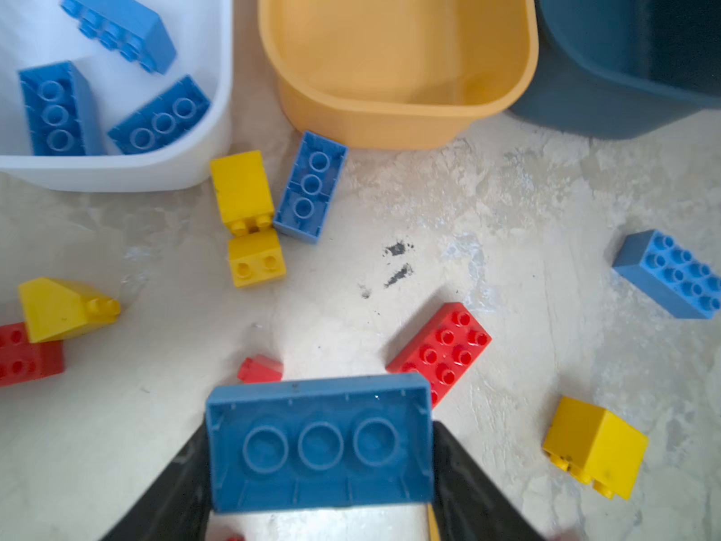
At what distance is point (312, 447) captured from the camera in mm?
87

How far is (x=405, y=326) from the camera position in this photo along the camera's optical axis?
223mm

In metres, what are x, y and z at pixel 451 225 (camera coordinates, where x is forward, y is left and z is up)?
(0.240, -0.067, 0.033)

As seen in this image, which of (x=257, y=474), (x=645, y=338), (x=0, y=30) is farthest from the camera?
(x=645, y=338)

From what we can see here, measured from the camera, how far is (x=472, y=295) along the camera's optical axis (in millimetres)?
237

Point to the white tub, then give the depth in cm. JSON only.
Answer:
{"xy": [92, 176], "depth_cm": 14.0}

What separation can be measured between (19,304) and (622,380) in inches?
16.58

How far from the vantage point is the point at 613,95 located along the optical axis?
21.5cm

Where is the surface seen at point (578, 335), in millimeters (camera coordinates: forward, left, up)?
(252, -160, -45)

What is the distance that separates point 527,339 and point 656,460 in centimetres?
12.0

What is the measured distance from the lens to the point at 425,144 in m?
0.221

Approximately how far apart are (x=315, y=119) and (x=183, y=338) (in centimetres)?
15.8

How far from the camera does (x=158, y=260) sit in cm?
18.8

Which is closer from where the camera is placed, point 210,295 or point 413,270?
point 210,295

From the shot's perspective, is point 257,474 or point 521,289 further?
point 521,289

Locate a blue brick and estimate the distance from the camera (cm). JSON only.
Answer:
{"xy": [316, 422], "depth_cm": 8.6}

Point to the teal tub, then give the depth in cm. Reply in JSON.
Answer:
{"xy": [607, 107], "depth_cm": 22.7}

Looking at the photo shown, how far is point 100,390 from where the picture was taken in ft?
0.565

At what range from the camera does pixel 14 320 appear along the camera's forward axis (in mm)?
164

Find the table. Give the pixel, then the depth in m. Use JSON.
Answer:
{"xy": [513, 211], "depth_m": 0.253}

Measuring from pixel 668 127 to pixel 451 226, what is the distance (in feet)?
0.723
